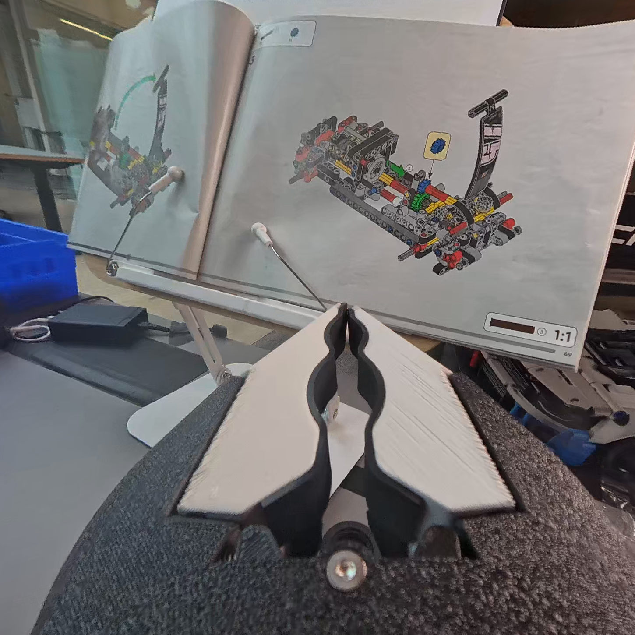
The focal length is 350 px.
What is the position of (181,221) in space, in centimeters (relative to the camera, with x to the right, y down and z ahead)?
(-9.8, -6.8, 27.6)

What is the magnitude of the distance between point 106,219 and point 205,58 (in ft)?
0.48

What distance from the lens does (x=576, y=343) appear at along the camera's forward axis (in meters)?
0.18

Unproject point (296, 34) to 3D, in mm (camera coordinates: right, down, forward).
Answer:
(-12, -191, 261)

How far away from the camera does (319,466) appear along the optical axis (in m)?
0.07

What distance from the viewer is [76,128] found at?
529.4 cm

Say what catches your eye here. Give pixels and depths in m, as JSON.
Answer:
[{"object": "open grey instruction booklet", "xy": [407, 195], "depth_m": 0.229}]

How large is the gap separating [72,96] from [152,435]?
6360 millimetres

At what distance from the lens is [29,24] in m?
5.07

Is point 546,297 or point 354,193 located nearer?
point 546,297

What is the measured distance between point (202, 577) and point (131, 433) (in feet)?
1.17

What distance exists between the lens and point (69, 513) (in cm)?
27.7

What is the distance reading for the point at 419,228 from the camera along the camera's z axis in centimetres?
22.4

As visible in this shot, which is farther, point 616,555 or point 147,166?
point 147,166

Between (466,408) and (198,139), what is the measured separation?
276mm

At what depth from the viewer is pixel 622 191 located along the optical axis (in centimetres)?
18.1

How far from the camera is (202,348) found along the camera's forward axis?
0.38m

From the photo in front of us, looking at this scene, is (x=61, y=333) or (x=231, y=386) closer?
(x=231, y=386)
